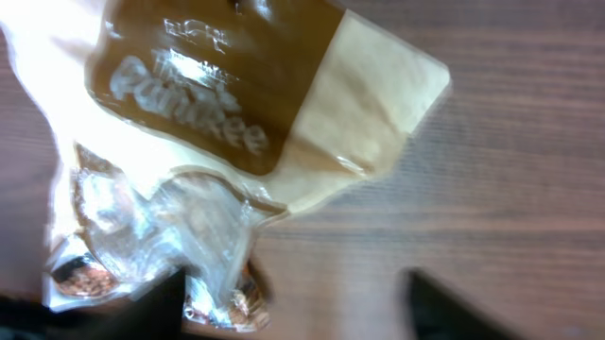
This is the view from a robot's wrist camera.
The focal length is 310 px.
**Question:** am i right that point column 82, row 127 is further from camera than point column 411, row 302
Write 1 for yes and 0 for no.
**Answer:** 1

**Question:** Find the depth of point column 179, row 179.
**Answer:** 5.4 in

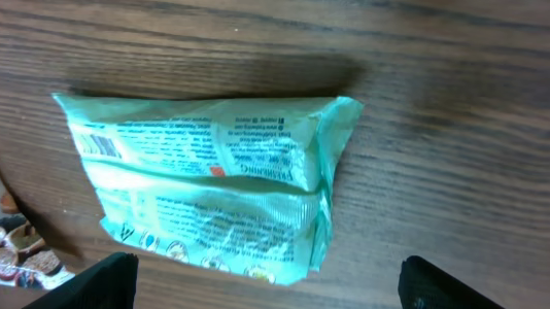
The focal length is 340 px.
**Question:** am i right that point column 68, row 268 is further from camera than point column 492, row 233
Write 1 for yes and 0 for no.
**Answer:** 1

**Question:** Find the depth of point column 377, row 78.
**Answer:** 4.4 in

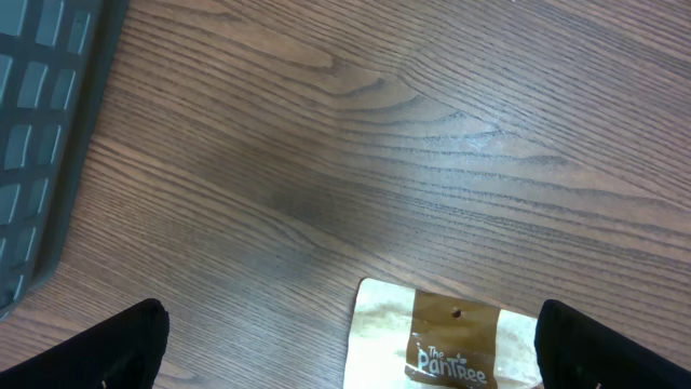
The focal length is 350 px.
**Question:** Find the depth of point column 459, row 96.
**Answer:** 10.0 in

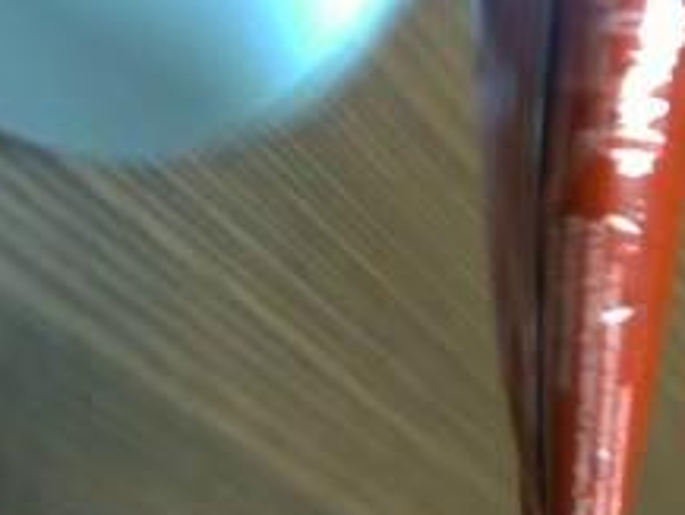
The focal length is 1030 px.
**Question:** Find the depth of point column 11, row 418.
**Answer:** 6.6 in

